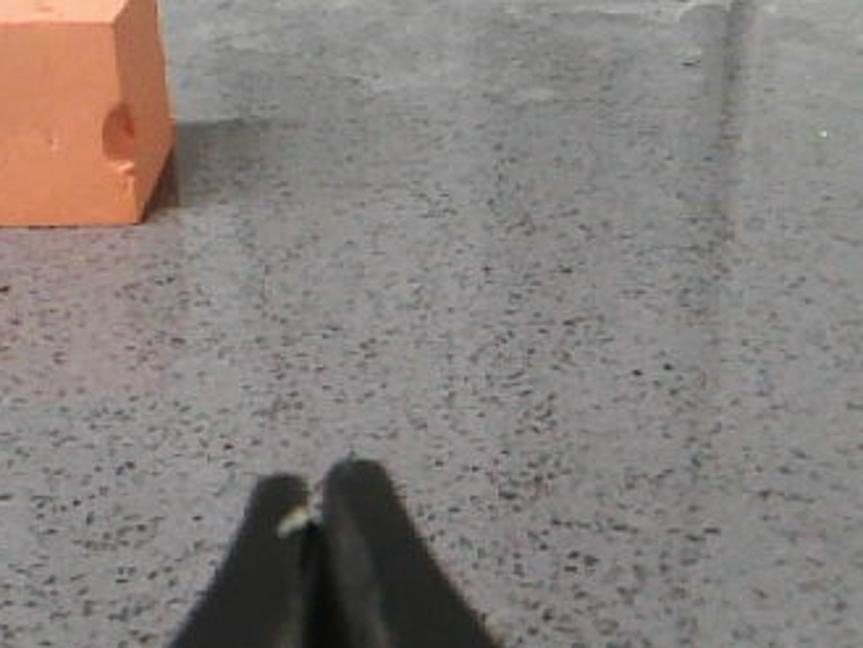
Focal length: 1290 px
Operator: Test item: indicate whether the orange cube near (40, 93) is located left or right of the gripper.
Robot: left
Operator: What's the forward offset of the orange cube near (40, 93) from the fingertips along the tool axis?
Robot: 9.8 in
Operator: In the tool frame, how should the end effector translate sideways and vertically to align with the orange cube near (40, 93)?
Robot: 3.2 in to the left / 0.9 in down
